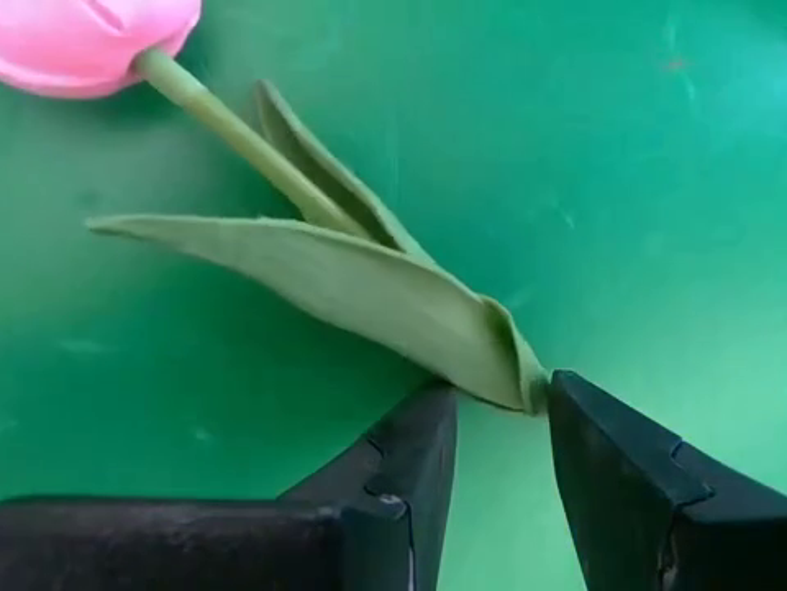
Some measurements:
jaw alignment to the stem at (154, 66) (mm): left by 55; up by 62
